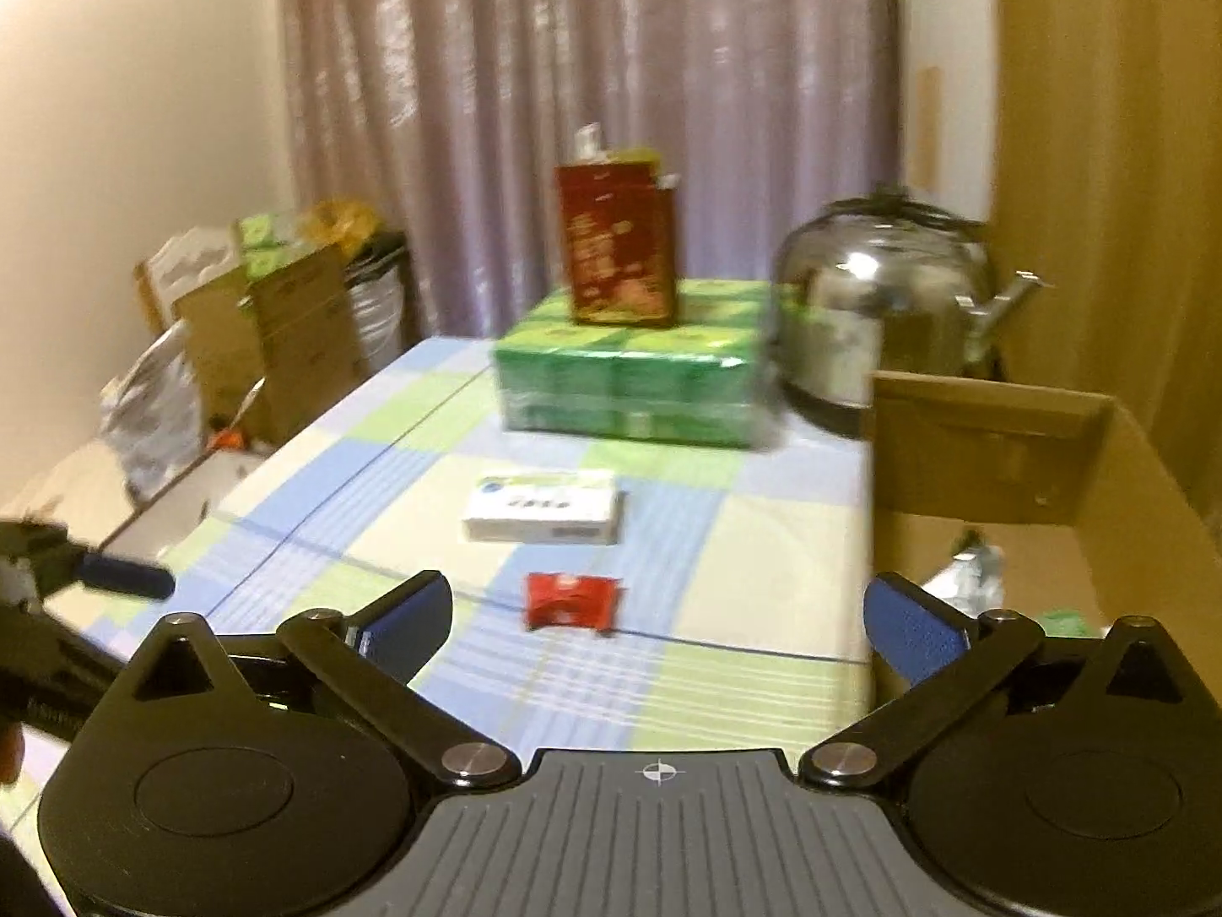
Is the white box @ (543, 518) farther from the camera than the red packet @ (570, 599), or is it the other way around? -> the white box
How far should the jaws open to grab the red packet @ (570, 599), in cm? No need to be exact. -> 4 cm
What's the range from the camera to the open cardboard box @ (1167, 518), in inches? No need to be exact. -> 12 in
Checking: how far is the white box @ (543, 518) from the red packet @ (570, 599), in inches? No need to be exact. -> 4 in
